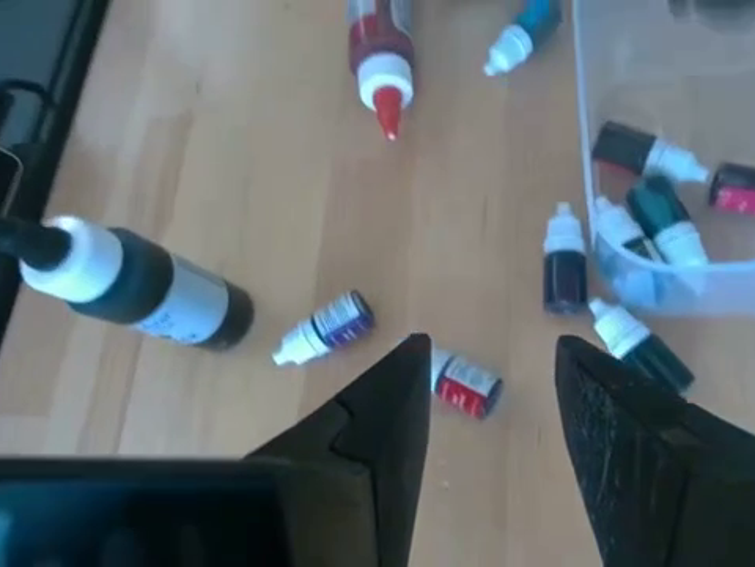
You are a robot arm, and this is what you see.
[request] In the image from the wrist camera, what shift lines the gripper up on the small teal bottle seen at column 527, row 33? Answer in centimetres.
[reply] Move 2.9 cm right and 8.3 cm up to align with the small teal bottle seen at column 527, row 33.
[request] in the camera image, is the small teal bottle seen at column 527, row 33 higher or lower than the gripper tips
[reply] In the camera image, the small teal bottle seen at column 527, row 33 appears higher than the gripper tips.
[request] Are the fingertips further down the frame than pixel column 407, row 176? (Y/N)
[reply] Y.
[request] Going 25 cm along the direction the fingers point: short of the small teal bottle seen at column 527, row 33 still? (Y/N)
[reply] N.
